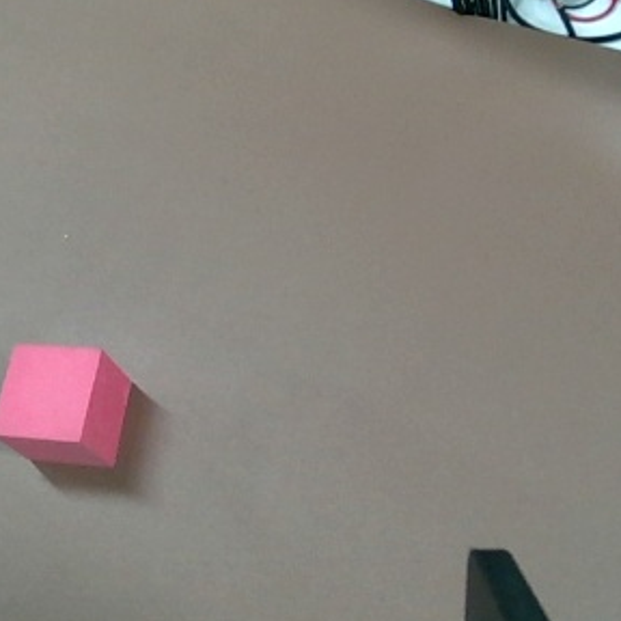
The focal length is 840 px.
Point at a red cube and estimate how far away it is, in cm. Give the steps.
Position in the image: (59, 399)
Edge pixels: (0, 390), (125, 417)
Size in pixels = sqrt((125 - 0)**2 + (417 - 390)**2) = 128 px
Actual size ~ 7.9 cm
Distance = focal length * actual size / size in pixels = 840 * 7.9 / 128 = 51.8 cm
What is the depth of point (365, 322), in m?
0.55
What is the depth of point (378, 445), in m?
0.51
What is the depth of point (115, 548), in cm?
51.1
